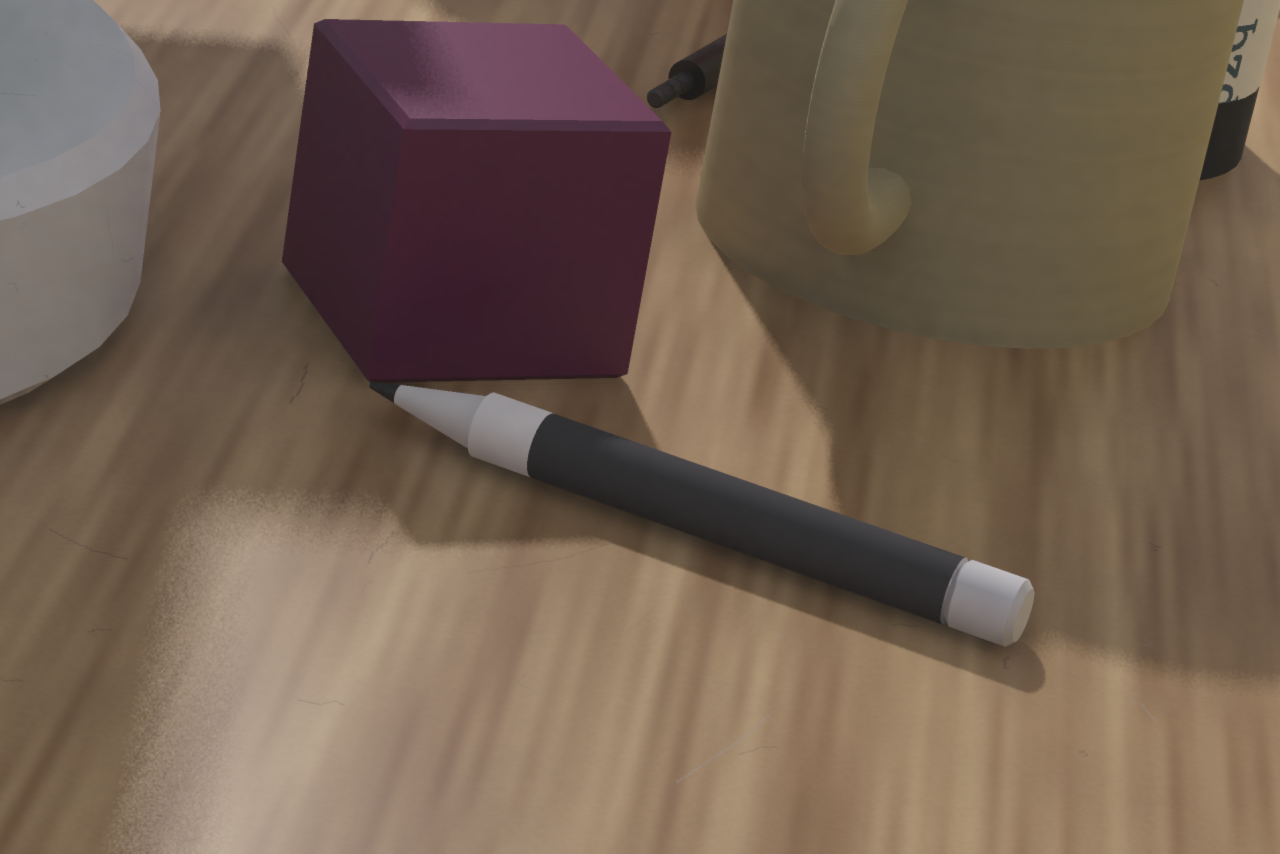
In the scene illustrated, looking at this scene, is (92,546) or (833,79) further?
(833,79)

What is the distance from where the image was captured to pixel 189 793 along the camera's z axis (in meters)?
0.418

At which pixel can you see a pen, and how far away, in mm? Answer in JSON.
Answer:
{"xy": [728, 511], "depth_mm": 492}

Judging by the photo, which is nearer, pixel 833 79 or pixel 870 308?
pixel 833 79

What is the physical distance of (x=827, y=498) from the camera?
1.697ft

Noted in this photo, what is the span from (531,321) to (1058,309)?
0.095m

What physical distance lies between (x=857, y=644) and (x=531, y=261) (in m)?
0.083

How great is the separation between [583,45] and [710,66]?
110 millimetres

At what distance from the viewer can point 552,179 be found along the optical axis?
20.53 inches

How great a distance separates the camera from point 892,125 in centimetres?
56.4

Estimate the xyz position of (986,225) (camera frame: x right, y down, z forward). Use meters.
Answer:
(0.054, -0.031, 0.568)

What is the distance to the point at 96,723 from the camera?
0.429m

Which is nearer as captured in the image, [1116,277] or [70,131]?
[70,131]

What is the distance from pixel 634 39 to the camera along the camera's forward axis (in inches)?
26.89

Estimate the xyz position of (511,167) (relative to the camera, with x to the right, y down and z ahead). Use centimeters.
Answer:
(-1.8, -3.7, 51.8)

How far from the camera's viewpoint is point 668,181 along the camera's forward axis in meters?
0.619

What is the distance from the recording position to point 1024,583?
1.581 ft

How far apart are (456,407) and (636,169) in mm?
46
